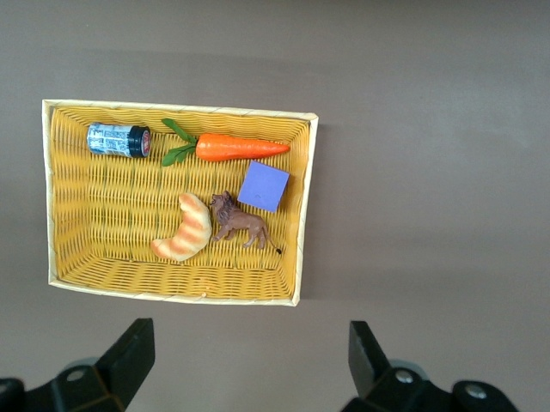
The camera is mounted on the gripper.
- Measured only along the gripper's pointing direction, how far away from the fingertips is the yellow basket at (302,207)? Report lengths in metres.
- 0.328 m
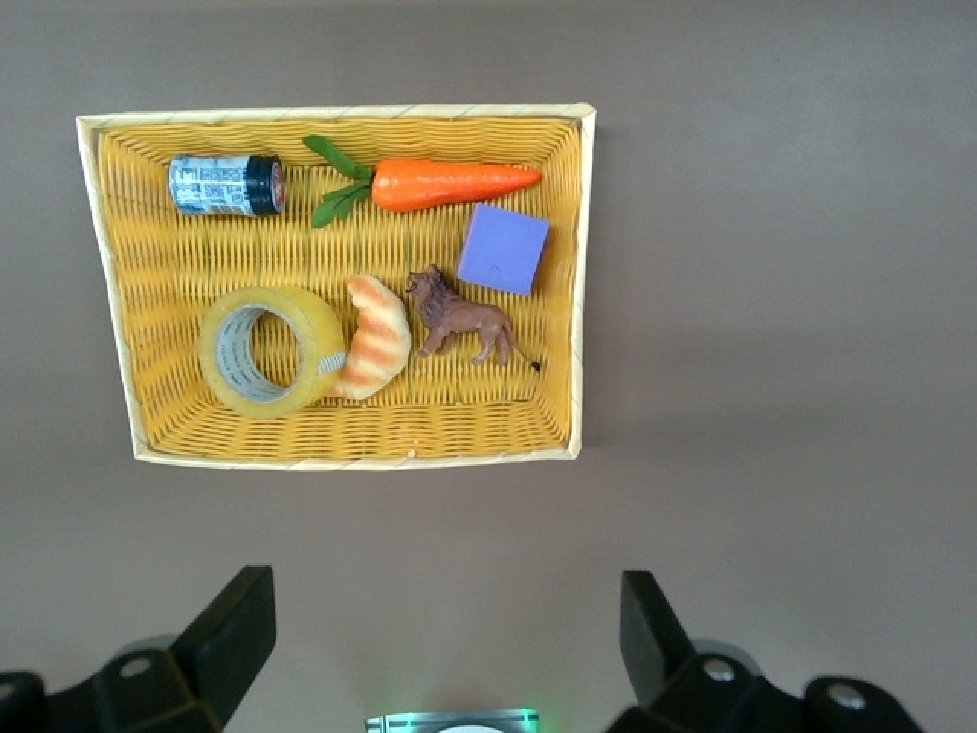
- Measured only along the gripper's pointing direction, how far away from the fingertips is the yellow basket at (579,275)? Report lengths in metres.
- 0.327 m
